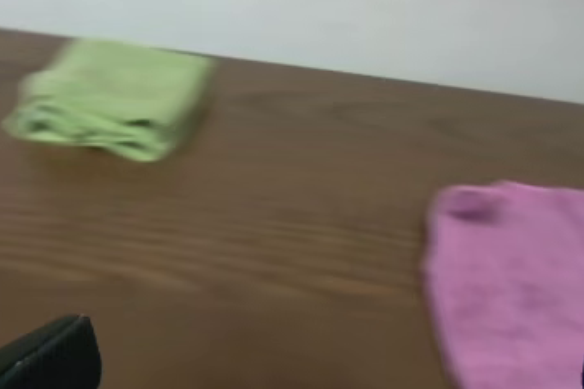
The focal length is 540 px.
Counting only the direction the gripper points, the green cloth at 112,99 is ahead of the jaw tips by 33 cm.
In the photo, the green cloth at 112,99 is found to the left of the gripper.
